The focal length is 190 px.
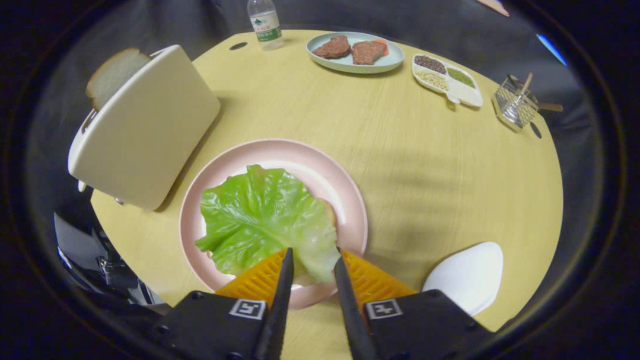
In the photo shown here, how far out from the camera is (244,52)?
0.386m

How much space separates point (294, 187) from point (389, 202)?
10.5 centimetres

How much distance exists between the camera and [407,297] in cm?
6.8

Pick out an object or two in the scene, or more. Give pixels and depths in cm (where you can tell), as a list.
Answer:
- lettuce (265, 217): 17.5 cm
- toaster (143, 128)
- pink plate (345, 194): 19.2 cm

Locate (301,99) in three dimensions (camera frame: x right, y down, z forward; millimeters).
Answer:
(-29, -143, 276)

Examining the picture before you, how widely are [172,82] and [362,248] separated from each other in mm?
303

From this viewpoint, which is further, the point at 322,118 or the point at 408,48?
the point at 408,48

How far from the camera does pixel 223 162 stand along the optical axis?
21.4 cm

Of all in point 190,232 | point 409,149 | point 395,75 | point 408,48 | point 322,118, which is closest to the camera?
point 190,232

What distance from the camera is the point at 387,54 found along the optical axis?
1.073ft

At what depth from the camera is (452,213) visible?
7.52 inches

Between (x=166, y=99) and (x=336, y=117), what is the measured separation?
0.230 metres

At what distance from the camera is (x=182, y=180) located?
0.756 ft

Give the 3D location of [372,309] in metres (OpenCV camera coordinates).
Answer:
(0.022, 0.063, 0.063)

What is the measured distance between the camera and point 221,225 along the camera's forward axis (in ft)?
0.577

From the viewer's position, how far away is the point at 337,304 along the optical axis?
0.523 ft

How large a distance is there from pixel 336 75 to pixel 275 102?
13.0 centimetres
